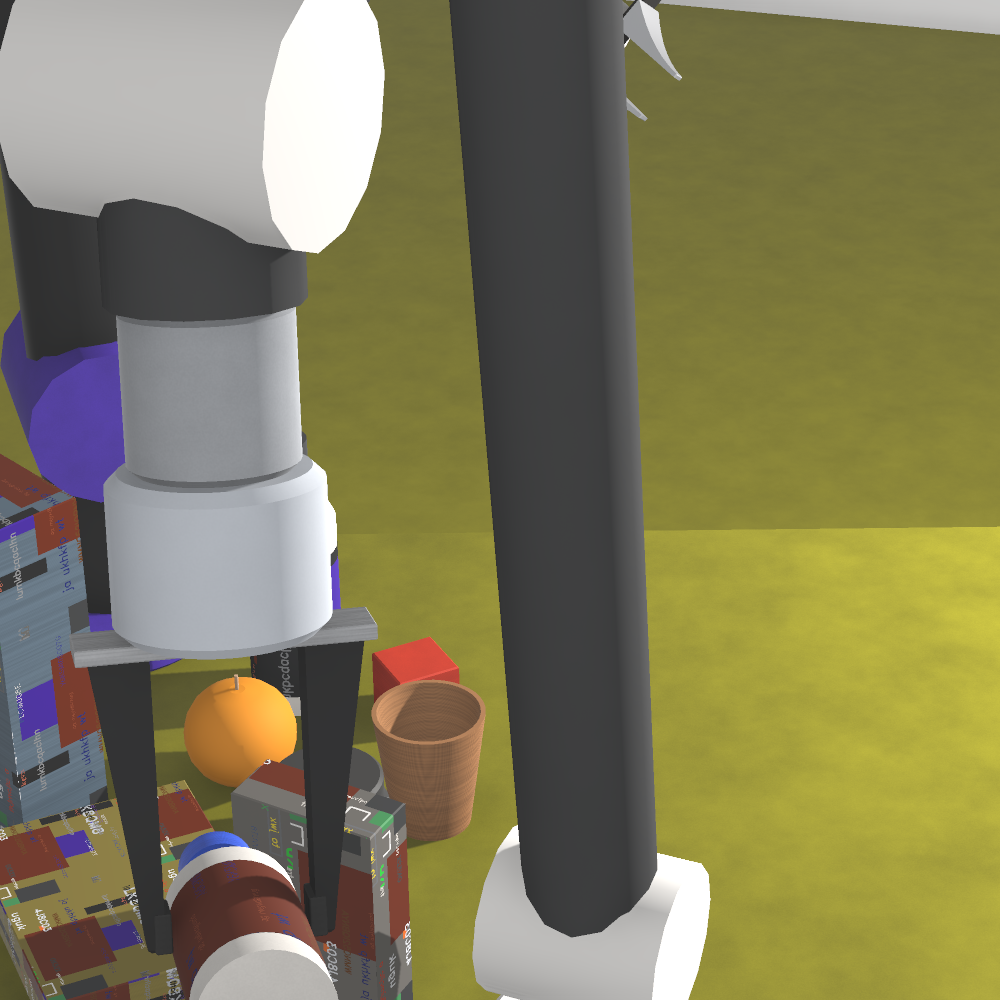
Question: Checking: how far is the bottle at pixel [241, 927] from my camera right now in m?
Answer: 0.93 m

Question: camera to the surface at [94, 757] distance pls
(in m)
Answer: 1.64 m

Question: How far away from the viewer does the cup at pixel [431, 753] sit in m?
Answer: 1.60 m

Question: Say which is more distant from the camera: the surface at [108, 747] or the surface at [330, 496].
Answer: the surface at [330, 496]

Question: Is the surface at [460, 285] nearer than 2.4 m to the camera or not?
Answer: no

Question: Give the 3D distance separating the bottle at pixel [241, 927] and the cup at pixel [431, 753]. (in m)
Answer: 0.67 m

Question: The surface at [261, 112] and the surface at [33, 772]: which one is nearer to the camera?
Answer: the surface at [261, 112]

